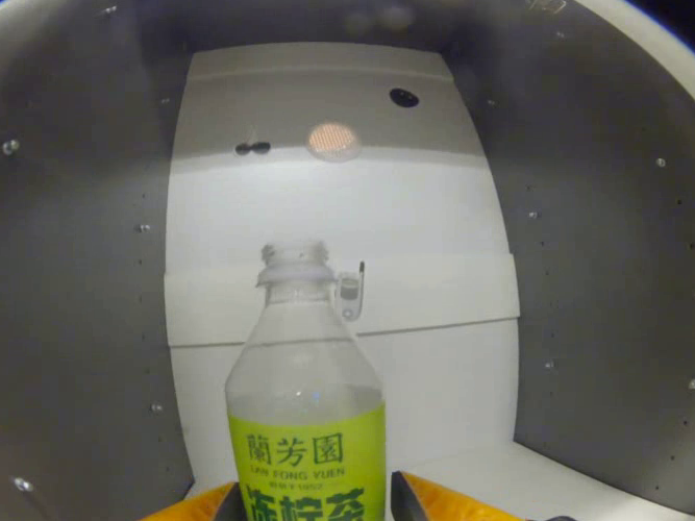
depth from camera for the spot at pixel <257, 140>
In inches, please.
13.4 inches.
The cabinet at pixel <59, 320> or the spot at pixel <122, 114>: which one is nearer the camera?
The cabinet at pixel <59, 320>.
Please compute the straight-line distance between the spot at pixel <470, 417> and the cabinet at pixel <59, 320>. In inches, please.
14.7 inches.
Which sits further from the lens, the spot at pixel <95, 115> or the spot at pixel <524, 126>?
The spot at pixel <524, 126>.
